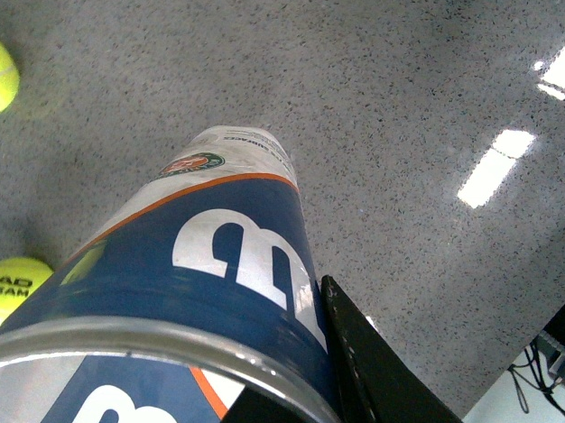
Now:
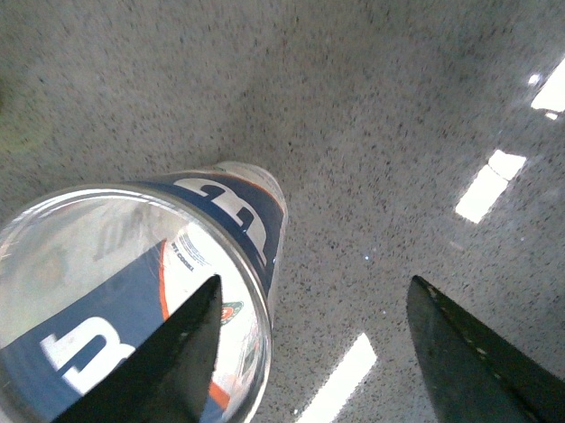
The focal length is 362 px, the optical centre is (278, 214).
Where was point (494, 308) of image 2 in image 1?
[480, 257]
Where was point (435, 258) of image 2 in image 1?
[425, 210]
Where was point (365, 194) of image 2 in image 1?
[359, 150]
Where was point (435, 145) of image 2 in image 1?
[424, 103]
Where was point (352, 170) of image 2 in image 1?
[347, 128]
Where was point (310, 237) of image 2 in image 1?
[308, 191]
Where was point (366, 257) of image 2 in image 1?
[361, 210]
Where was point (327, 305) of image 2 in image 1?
[325, 256]
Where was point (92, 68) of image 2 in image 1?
[106, 34]
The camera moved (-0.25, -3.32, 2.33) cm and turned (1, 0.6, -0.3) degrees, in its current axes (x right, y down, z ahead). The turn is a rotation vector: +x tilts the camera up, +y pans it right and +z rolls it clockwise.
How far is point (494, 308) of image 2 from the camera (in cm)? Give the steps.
In image 1: (480, 257)
Lens distortion: small
Without the rotation = (480, 257) rotated by (-1, -0.6, 0.3) degrees = (475, 264)
Disparity in y = 264 - 308 = -44 px
Pixels from centre = 264 - 214 = 50 px
Depth = (focal length * move down - pixels from centre * move ahead) / disparity = (362 * (-3.32) - 50 * 2.33) / (-44) = (-1201.84 - 116.5) / (-44) = -1318.34 / (-44) = 30.0 cm
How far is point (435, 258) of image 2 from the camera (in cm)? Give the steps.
In image 1: (425, 210)
Lens distortion: small
Without the rotation = (425, 210) rotated by (-1, -0.6, 0.3) degrees = (421, 217)
Disparity in y = 217 - 258 = -41 px
Pixels from centre = 217 - 214 = 3 px
Depth = (focal length * move down - pixels from centre * move ahead) / disparity = (362 * (-3.32) - 3 * 2.33) / (-41) = (-1201.84 - 6.99) / (-41) = -1208.83 / (-41) = 29.5 cm
